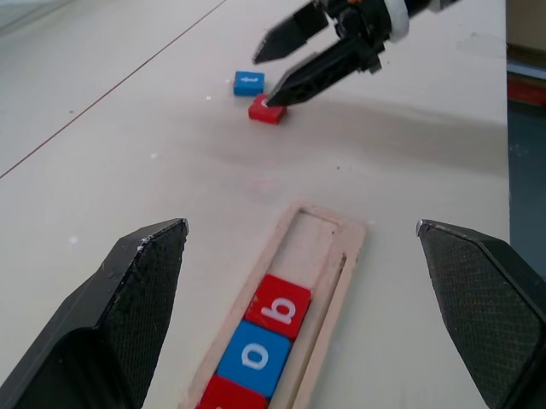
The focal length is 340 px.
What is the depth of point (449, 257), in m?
0.09
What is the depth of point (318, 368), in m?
0.18
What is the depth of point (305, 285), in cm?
21.2
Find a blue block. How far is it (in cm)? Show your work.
Location: (248, 83)
Opposite edges: (234, 83), (264, 85)
Span in pixels = sqrt((264 - 234)**2 + (85 - 83)**2) = 30 px
True span ~ 3.0 cm
Distance from the camera = focal length * true span / span in pixels = 340 * 3.0 / 30 = 34.0 cm
